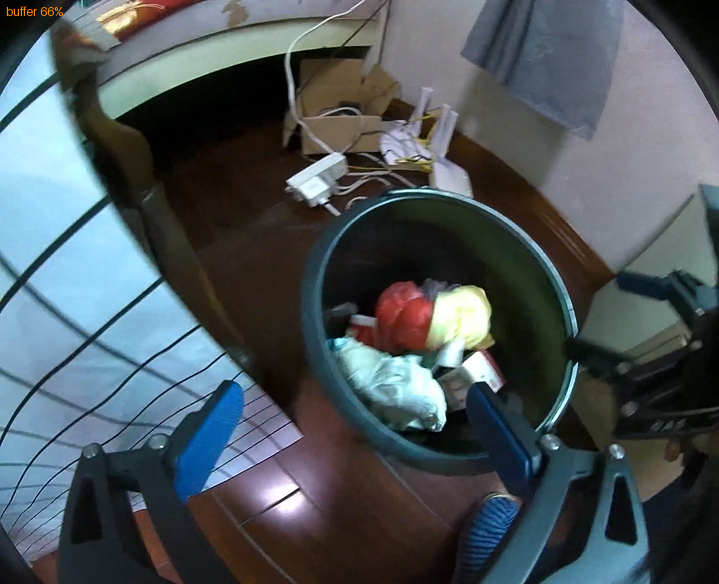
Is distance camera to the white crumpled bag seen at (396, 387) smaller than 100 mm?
No

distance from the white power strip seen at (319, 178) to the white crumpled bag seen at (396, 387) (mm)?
About 453 mm

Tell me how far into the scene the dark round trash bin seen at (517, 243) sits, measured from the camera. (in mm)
About 235 mm

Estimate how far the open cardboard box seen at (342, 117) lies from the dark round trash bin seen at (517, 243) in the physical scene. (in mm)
About 525 mm

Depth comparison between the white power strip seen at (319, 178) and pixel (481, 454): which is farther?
The white power strip seen at (319, 178)

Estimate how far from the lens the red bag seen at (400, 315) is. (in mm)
About 297 mm

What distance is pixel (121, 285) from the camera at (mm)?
About 67 mm

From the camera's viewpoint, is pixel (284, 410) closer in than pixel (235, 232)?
Yes

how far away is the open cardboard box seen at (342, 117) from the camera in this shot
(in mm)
About 539 mm

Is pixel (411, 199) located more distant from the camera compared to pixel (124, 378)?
Yes

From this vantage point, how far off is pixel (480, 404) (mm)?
About 95 mm

